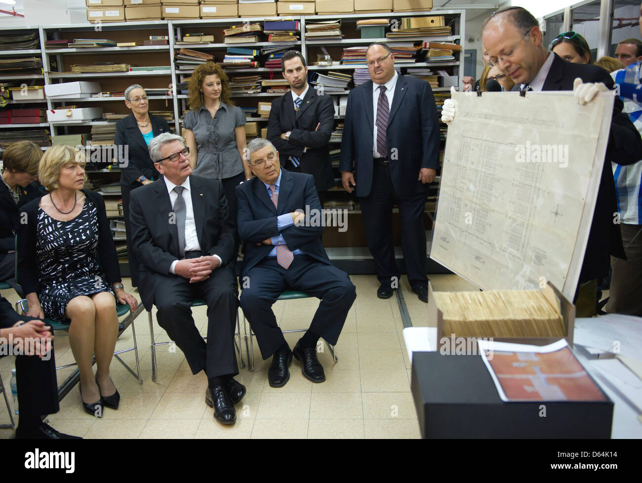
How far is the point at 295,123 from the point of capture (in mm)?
4363

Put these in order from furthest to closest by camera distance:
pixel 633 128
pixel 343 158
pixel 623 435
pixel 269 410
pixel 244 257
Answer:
pixel 343 158, pixel 244 257, pixel 269 410, pixel 633 128, pixel 623 435

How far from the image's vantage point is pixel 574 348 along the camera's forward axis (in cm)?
157

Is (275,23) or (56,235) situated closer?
(56,235)

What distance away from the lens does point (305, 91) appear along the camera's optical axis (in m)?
4.37

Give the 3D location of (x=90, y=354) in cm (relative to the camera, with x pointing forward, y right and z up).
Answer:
(277, -125, -61)

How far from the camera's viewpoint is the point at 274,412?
8.95 ft

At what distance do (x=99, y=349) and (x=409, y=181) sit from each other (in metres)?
2.57

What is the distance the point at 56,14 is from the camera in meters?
10.2

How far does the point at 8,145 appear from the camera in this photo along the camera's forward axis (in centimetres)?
505

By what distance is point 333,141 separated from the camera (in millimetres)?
4852

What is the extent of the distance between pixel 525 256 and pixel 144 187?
224 centimetres

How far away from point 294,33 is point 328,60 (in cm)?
41

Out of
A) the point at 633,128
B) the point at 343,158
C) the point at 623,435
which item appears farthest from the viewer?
the point at 343,158

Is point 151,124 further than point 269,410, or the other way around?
point 151,124

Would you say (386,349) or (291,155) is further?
(291,155)

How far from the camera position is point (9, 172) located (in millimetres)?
3301

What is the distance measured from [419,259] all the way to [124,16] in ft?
11.9

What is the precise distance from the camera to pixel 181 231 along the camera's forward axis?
10.1 feet

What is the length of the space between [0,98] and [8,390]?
3299 millimetres

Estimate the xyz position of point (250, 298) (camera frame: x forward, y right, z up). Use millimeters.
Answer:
(2912, -405, -324)

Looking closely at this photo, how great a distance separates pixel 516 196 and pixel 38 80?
522cm

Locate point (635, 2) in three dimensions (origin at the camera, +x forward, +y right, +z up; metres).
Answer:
(4.35, 2.68, 2.04)
